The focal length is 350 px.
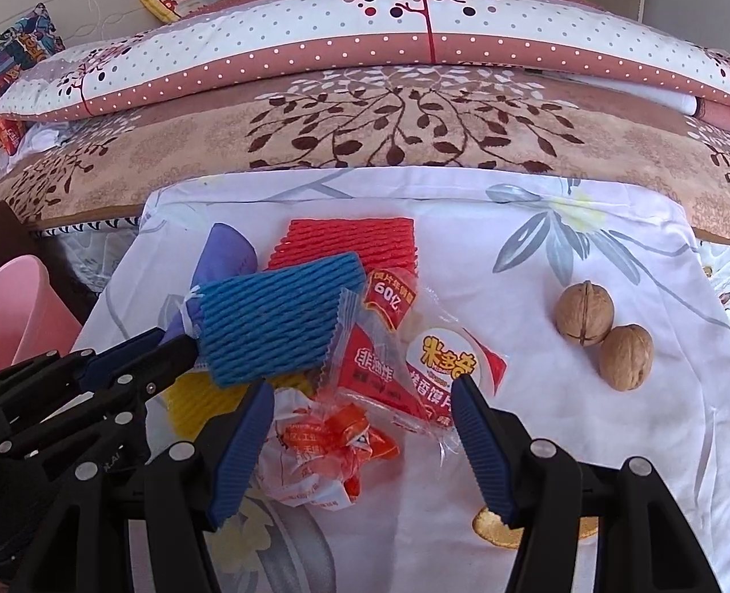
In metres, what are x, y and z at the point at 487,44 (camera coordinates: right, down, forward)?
(0.164, -0.335, 0.360)

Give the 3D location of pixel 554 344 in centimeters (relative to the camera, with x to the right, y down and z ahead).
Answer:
(10.7, 2.7, 17.6)

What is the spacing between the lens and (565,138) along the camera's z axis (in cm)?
29.3

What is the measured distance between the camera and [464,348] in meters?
0.157

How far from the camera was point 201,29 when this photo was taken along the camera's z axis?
15.44 inches

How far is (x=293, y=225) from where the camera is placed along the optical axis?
23.4 cm

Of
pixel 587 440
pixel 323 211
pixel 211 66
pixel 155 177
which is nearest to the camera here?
pixel 587 440

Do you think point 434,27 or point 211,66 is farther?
point 211,66

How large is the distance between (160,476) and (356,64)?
508mm

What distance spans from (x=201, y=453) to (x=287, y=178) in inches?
9.65

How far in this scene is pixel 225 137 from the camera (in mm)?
342

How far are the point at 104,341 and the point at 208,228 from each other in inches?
4.78

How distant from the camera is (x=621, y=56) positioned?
1.029 ft

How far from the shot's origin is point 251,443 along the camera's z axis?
0.094 metres

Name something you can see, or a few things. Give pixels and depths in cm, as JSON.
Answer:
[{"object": "heap mid-cloth", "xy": [281, 324], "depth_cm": 16.5}]

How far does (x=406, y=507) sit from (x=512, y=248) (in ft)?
0.560

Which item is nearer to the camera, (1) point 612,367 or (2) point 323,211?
(1) point 612,367

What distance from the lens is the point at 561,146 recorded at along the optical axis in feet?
0.934
